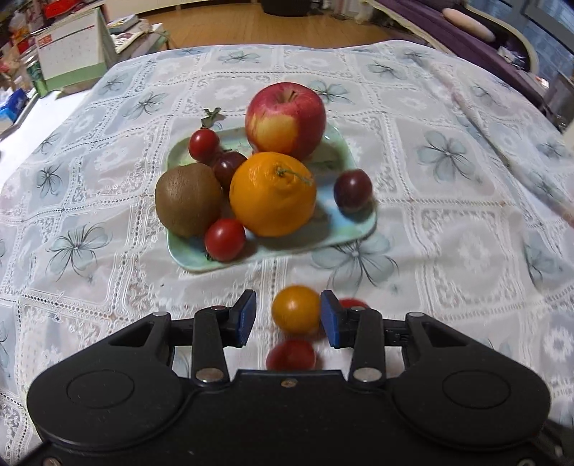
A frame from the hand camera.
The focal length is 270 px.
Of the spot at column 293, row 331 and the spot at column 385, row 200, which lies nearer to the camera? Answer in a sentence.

The spot at column 293, row 331 and the spot at column 385, row 200 differ in depth, and the closer of them is the spot at column 293, row 331.

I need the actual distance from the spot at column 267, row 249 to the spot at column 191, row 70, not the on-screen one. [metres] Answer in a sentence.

The distance from the spot at column 267, row 249 to the spot at column 191, row 70 is 0.365 meters.

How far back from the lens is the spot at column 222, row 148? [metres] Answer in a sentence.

Along the camera's viewing axis, the spot at column 222, row 148 is 0.266 meters out.

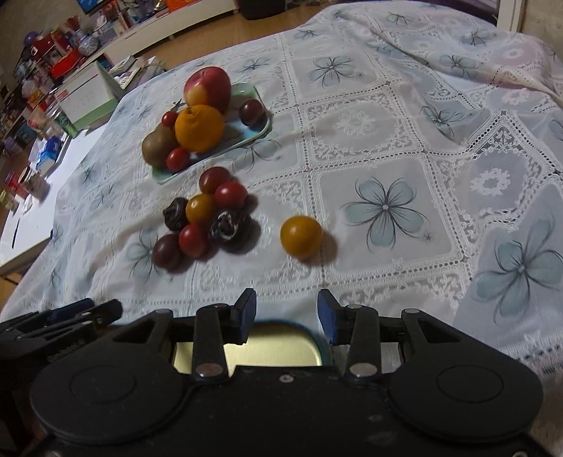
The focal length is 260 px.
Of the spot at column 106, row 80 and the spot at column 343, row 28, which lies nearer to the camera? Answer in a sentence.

The spot at column 106, row 80 and the spot at column 343, row 28 differ in depth, and the closer of them is the spot at column 343, row 28.

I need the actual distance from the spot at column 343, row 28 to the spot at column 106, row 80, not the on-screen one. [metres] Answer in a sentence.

The distance from the spot at column 343, row 28 to the spot at column 106, row 80 is 0.765 meters.

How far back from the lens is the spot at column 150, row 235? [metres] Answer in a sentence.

Along the camera's viewing axis, the spot at column 150, row 235 is 0.298 meters out.

